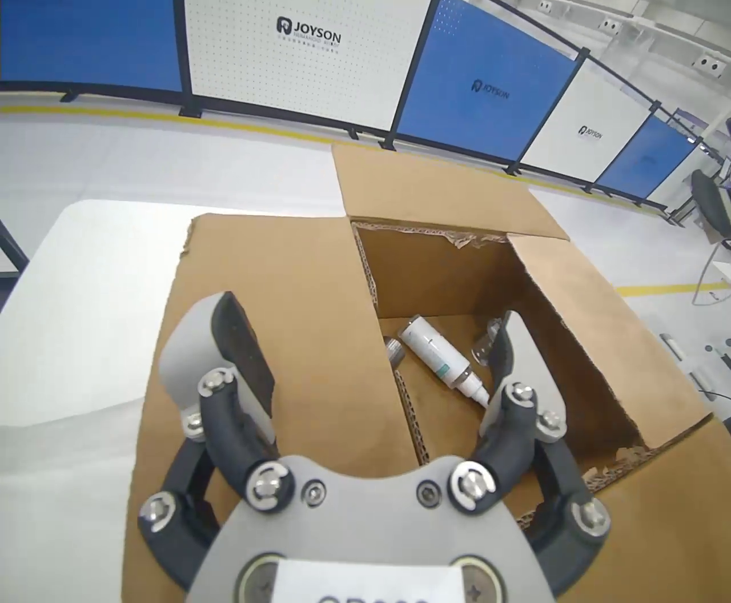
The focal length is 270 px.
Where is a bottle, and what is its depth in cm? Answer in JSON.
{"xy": [439, 356], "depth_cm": 32.3}
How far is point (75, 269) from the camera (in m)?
0.301
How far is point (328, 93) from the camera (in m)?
1.988
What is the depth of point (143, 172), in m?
1.348
